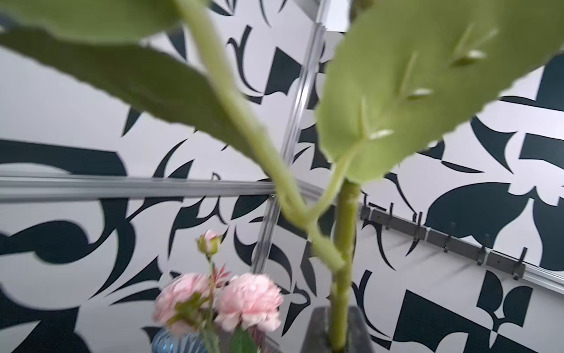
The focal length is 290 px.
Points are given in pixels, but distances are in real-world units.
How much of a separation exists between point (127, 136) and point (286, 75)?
47.3 centimetres

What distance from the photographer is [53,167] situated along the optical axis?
54.6 centimetres

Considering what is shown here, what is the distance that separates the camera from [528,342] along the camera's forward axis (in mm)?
584

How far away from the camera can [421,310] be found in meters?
0.723

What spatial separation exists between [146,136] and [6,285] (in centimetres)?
29.8

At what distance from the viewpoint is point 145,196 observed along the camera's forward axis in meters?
0.683

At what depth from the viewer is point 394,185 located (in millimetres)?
778

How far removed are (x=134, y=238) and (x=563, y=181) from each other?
950 mm

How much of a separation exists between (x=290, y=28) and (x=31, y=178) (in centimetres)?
67.0

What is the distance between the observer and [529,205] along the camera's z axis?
588 mm

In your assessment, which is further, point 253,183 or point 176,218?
point 253,183

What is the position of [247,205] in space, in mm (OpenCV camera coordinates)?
(-98, 79, 936)

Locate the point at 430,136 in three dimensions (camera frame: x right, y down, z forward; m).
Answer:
(0.037, -0.009, 0.066)

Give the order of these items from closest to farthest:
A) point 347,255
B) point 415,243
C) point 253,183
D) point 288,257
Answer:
1. point 347,255
2. point 415,243
3. point 253,183
4. point 288,257

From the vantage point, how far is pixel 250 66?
0.782m

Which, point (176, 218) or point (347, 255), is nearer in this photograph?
point (347, 255)

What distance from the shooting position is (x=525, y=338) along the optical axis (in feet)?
1.929

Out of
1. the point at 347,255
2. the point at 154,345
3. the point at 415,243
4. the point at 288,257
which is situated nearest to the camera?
the point at 347,255

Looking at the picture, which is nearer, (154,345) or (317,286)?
(154,345)

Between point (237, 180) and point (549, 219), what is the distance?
2.576ft

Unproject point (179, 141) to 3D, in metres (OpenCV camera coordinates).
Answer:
(-0.220, -0.076, 0.697)

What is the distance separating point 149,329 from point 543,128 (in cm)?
103.5

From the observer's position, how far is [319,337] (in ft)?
0.257
